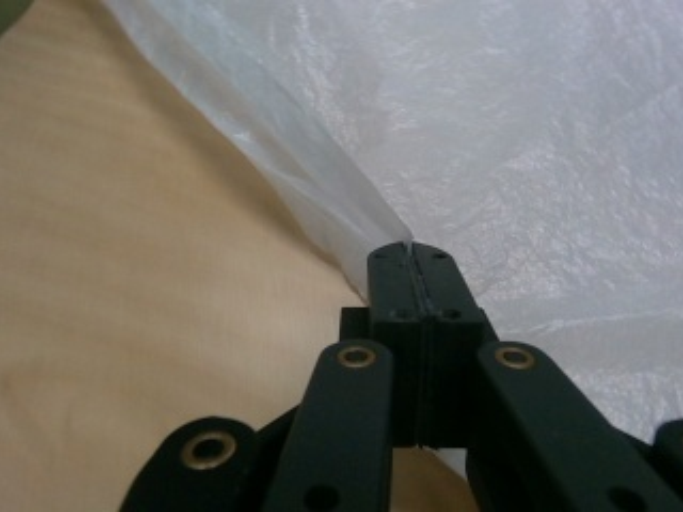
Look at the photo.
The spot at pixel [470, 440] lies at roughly 8 centimeters from the camera.
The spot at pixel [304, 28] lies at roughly 20 centimeters from the camera.
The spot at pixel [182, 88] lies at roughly 18 centimeters from the camera.
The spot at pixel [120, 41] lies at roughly 19 centimeters from the camera.
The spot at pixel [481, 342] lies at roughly 8 centimeters from the camera.
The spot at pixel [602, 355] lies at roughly 14 centimeters from the camera.
